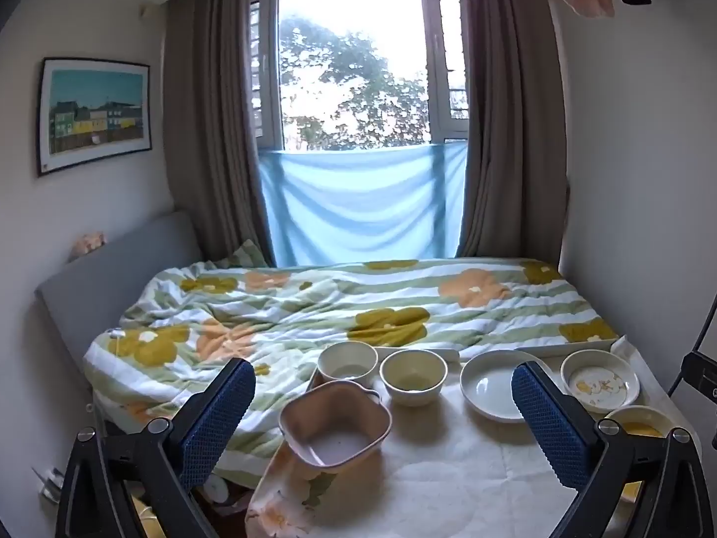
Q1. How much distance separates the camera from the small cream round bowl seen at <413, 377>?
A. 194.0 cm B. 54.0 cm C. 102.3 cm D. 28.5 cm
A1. B

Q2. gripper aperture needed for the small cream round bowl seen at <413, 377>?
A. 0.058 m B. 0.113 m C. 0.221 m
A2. B

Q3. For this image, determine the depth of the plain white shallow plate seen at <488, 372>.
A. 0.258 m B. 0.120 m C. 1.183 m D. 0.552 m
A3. D

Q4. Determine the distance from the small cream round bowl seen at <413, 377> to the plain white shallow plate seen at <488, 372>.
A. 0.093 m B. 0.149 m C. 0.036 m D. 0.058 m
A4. B

